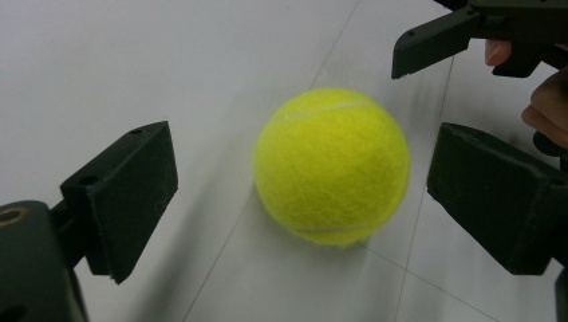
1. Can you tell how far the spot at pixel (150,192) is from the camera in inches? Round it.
3 in
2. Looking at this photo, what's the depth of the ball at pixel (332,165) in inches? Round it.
4 in
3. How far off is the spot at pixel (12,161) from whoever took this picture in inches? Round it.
5 in
